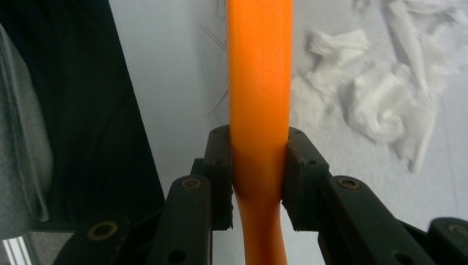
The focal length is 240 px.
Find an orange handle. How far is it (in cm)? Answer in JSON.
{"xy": [261, 18], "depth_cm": 7.6}
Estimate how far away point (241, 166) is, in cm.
9.0
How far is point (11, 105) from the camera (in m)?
0.224
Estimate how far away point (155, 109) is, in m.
0.165
